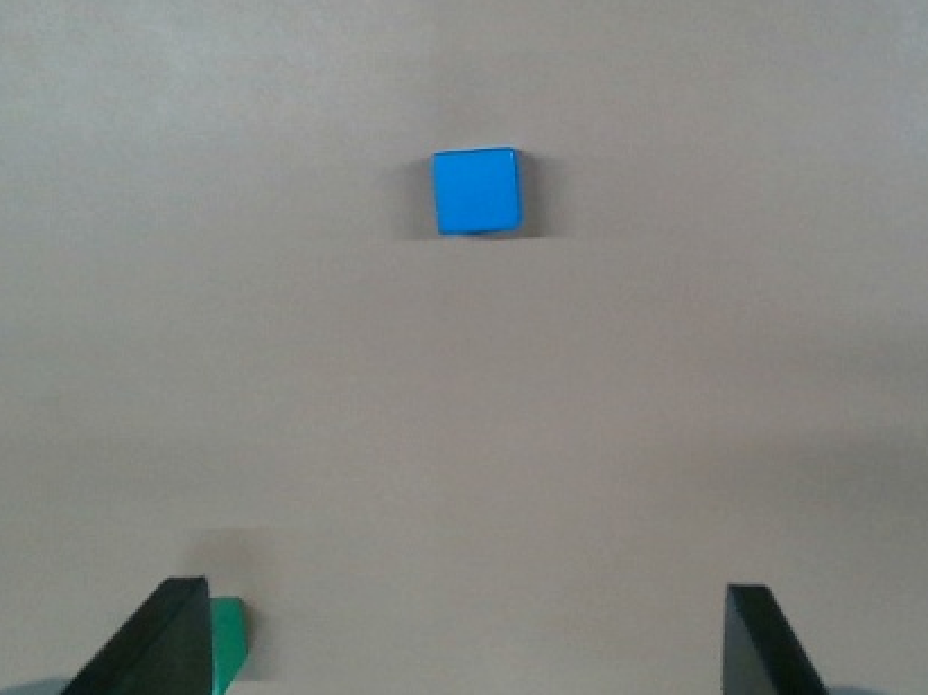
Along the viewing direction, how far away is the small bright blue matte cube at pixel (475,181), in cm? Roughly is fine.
approx. 52 cm
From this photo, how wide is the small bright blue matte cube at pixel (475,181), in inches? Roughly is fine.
approx. 2 in
